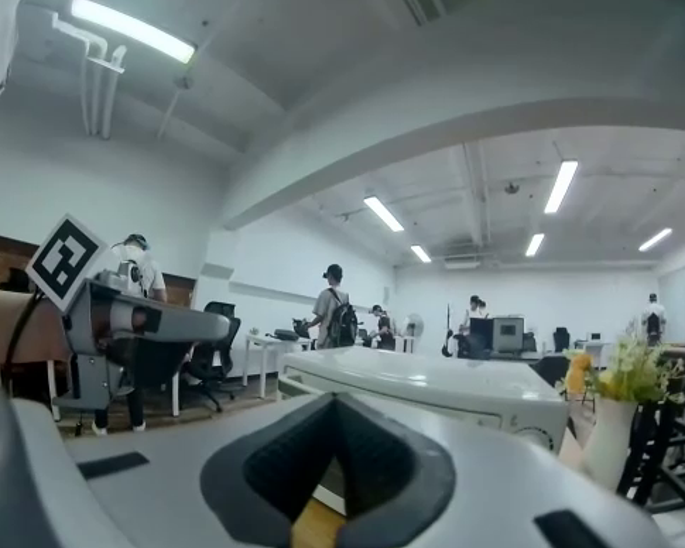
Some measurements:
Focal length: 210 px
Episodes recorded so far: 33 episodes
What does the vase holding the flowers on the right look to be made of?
It looks like it is made of white ceramic or plastic.
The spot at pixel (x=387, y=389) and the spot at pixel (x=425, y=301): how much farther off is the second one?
About 5.20 m further away.
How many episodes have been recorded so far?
33 episodes have been recorded so far.
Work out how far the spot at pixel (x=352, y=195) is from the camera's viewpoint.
Roughly 3.68 m.
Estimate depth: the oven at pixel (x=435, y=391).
Its depth is about 0.21 m.
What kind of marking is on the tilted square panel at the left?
It has a black and white blocky pattern, like a fiducial marker.
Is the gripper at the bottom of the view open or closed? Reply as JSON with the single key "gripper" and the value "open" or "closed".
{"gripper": "closed"}
